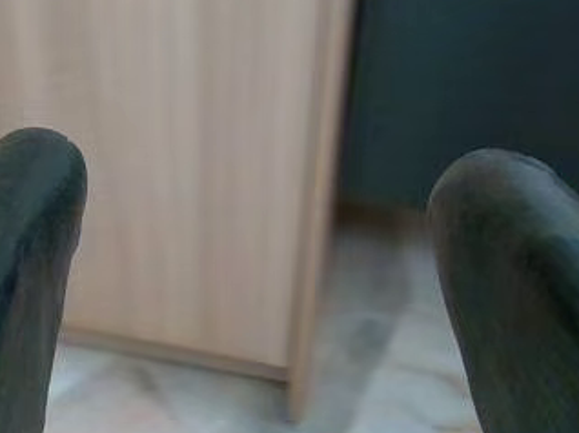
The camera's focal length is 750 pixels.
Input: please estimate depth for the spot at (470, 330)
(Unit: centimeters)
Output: about 9.9cm
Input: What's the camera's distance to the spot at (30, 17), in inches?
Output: about 26.3in
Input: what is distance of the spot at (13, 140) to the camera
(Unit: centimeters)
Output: about 9.6cm
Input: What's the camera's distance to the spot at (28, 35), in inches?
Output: about 26.7in
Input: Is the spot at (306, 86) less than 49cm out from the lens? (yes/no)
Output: no
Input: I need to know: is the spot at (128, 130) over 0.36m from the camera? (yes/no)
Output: yes
